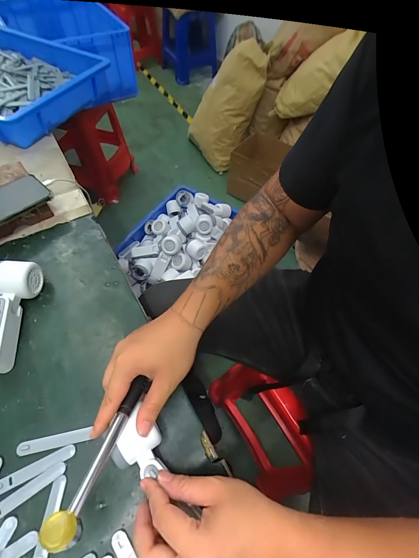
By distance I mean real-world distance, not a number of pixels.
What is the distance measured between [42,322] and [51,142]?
1.556ft

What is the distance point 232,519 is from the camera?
242mm

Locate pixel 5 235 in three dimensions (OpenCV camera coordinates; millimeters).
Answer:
(-383, -81, 509)

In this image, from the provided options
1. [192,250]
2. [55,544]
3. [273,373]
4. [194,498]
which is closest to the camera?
[55,544]

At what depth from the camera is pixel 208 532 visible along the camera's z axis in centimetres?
23.2

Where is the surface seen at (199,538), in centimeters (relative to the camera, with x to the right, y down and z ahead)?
(-0.9, 22.0, 22.9)

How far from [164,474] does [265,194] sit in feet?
1.23

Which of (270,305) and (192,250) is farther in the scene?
(192,250)

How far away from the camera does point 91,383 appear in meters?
0.38

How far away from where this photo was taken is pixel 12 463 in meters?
0.33

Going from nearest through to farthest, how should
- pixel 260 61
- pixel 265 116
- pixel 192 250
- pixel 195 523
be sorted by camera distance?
pixel 195 523 < pixel 192 250 < pixel 260 61 < pixel 265 116

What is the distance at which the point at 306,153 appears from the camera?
0.34m

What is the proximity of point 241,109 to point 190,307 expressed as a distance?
5.176 feet

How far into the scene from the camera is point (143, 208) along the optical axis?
69.79 inches

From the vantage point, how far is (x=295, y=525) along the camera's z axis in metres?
0.24

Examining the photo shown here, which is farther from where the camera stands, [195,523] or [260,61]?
[260,61]

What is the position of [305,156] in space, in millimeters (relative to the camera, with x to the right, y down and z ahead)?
(120, -154, 339)

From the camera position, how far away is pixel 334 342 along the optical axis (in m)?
0.38

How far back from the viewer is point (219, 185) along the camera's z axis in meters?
1.78

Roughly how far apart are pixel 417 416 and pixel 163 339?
28.4 centimetres

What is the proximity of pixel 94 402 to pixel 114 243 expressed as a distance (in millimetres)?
1256

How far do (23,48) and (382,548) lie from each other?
1221mm

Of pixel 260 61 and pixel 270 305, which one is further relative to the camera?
pixel 260 61
